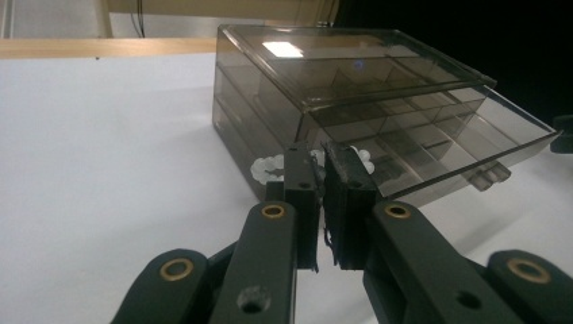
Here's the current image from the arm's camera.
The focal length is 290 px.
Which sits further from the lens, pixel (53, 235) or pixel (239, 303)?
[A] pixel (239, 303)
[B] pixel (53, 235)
B
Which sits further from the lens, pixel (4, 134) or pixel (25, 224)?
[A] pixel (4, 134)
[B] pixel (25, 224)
A
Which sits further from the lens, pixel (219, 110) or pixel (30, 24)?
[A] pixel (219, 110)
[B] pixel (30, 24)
B
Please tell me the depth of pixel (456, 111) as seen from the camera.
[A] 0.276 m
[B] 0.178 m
A
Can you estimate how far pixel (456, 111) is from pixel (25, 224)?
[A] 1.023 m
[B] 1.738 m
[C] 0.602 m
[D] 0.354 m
D
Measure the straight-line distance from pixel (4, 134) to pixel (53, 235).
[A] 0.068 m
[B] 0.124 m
B
